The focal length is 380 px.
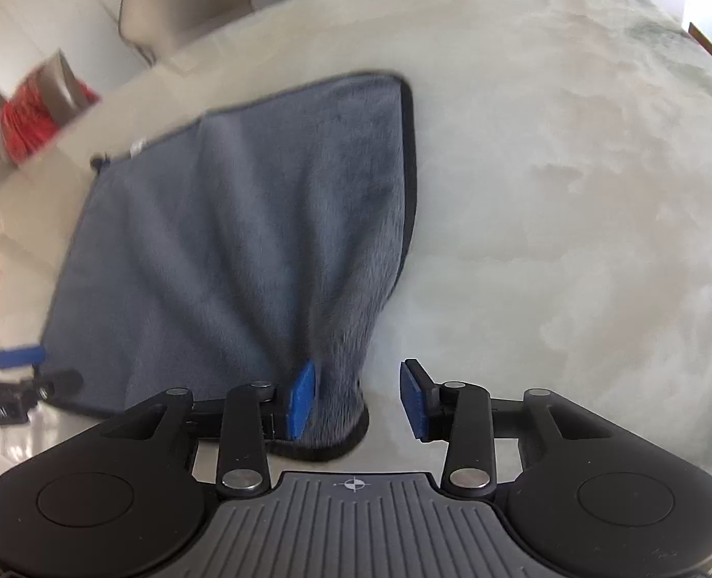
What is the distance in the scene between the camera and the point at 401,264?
0.196 m

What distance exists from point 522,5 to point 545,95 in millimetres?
157

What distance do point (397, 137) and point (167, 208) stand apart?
0.623 ft

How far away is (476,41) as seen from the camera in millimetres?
262

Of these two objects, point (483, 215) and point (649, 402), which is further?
point (483, 215)

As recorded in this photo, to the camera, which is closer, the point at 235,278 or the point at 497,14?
the point at 235,278

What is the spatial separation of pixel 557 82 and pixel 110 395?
391 millimetres

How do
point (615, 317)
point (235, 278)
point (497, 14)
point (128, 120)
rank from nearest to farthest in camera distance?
1. point (615, 317)
2. point (235, 278)
3. point (497, 14)
4. point (128, 120)

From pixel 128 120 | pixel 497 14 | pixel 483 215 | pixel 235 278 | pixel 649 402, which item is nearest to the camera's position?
pixel 649 402

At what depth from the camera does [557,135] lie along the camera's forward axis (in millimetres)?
200

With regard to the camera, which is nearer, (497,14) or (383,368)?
(383,368)

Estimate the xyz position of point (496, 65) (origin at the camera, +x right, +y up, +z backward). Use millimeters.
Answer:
(107, 170, -242)

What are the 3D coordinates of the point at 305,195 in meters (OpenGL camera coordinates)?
(-0.032, 0.059, -0.235)

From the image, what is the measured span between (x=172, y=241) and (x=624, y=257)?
292 millimetres

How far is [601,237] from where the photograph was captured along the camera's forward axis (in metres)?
0.167

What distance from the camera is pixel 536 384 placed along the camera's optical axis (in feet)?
0.499

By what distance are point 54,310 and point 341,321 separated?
318 millimetres

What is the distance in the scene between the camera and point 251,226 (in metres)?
0.238

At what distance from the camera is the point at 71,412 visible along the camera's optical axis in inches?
9.29

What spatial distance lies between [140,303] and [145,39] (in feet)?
3.578

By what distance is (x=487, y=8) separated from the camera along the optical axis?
0.927ft

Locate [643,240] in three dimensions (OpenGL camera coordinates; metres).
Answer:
(0.151, 0.024, -0.158)

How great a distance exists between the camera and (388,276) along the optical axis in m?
0.192
